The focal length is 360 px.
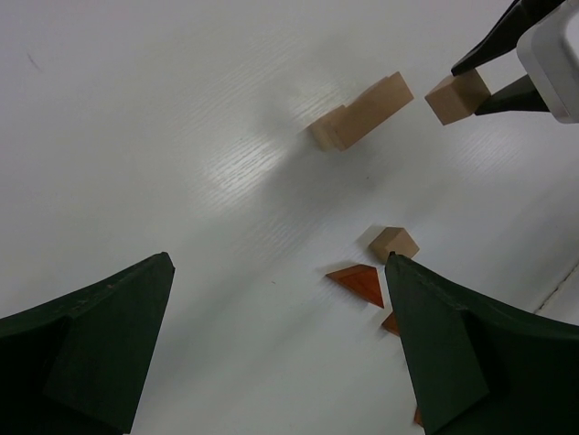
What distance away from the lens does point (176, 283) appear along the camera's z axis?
31.4 cm

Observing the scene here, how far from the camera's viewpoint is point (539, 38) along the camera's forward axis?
125 millimetres

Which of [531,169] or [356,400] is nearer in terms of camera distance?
[356,400]

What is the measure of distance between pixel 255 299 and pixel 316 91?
0.693 feet

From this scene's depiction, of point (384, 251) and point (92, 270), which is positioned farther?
point (384, 251)

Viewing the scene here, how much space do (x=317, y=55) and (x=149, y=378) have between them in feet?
1.108

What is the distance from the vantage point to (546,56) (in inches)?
4.92

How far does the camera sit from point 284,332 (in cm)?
34.3

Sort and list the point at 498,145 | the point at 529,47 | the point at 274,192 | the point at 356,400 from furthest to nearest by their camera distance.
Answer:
1. the point at 498,145
2. the point at 356,400
3. the point at 274,192
4. the point at 529,47

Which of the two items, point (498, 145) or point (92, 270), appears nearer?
point (92, 270)

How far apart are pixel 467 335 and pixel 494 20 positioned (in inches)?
18.83

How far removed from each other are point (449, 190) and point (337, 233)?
0.146m

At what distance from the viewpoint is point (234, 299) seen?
329 millimetres

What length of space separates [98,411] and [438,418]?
0.093m

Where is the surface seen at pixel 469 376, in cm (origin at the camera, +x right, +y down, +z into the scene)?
(4.1, 3.6, 7.9)

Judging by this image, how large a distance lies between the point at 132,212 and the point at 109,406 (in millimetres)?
225

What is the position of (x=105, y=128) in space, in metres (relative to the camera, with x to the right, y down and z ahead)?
(-0.153, -0.074, 0.298)

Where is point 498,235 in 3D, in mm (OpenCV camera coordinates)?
(249, 22, 423)

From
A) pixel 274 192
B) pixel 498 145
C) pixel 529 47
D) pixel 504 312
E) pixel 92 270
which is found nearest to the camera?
pixel 504 312

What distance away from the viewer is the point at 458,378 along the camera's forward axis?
85 millimetres

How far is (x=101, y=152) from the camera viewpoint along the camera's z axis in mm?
297

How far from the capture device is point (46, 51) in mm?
285

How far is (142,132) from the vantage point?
1.005 feet
